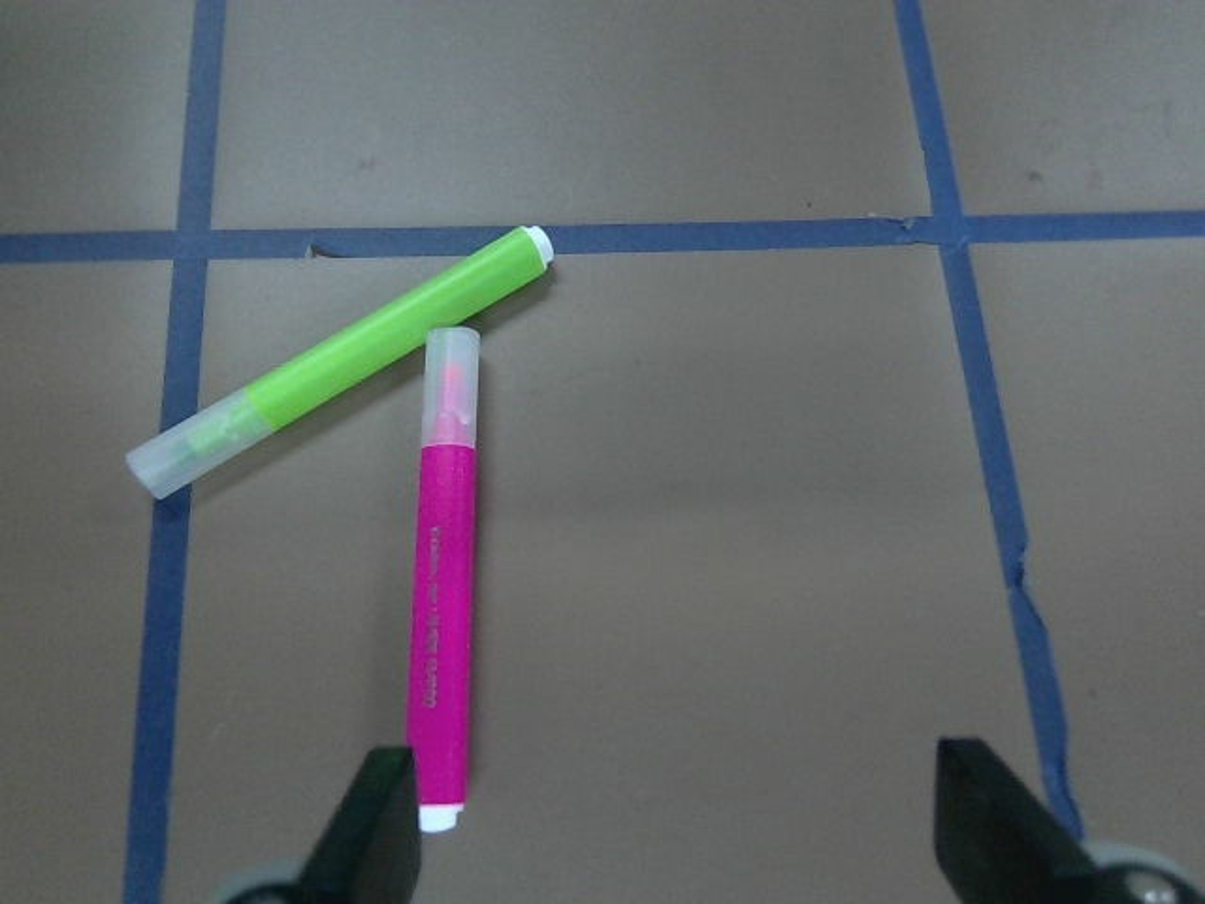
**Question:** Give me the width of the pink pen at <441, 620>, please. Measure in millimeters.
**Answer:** 15 mm

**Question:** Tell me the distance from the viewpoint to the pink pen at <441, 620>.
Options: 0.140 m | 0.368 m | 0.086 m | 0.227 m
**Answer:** 0.227 m

